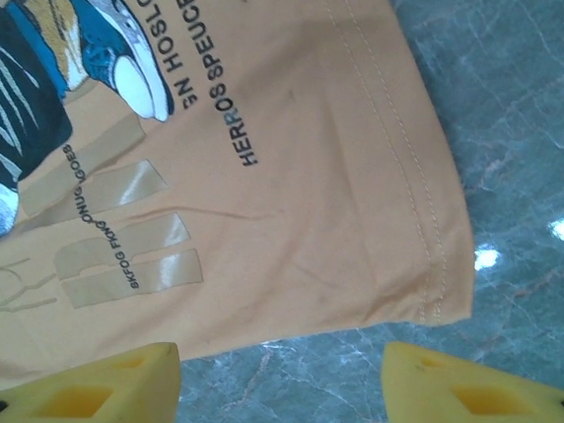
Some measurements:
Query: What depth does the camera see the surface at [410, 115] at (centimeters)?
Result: Around 14.1 cm
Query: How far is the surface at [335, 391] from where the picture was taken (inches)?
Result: Around 7.5 in
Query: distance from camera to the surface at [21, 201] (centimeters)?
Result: Around 21.1 cm
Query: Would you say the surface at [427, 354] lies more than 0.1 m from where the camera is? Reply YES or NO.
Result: NO
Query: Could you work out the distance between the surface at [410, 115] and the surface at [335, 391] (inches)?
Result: Around 5.3 in
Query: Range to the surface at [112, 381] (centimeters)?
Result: Around 7.0 cm
